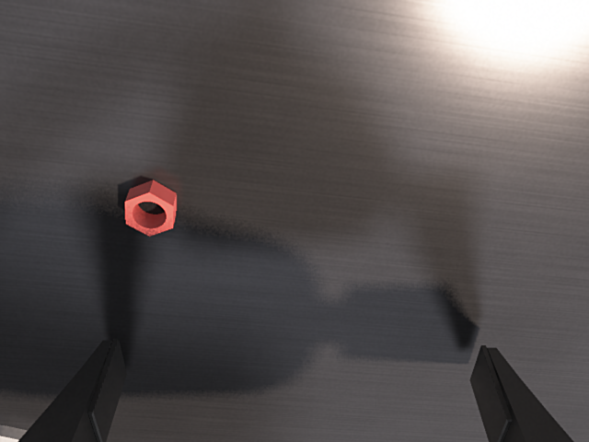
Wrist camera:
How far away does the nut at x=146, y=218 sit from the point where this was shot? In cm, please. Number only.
11.8
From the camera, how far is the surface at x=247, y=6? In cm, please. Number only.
9.5
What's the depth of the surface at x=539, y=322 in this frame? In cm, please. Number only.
14.6
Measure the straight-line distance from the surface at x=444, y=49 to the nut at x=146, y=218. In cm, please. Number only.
6.9
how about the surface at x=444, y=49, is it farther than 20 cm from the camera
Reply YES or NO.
NO
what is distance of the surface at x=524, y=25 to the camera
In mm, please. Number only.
99
